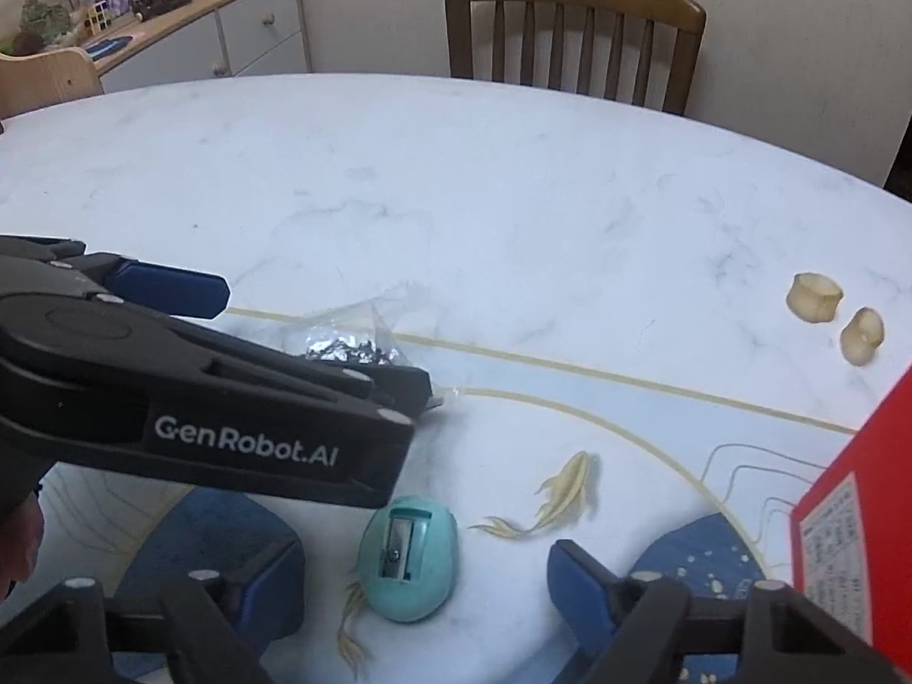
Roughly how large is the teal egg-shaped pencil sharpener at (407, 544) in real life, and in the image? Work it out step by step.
Actual size ≈ 3.9 cm
Opposite edges: (403, 621), (411, 495)
Size in pixels = √((411 − 403)² + (621 − 495)²) = 126 px
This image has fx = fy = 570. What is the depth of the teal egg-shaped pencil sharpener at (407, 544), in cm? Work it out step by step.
Distance from the camera = focal length × actual size / size in pixels = 570 × 3.9 / 126 = 17.6 cm
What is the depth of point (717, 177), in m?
0.327
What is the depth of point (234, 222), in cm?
30.7
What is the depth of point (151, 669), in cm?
15.0
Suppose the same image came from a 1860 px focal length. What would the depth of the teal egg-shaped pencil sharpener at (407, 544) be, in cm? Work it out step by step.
Distance from the camera = focal length × actual size / size in pixels = 1860 × 3.9 / 126 = 57.6 cm
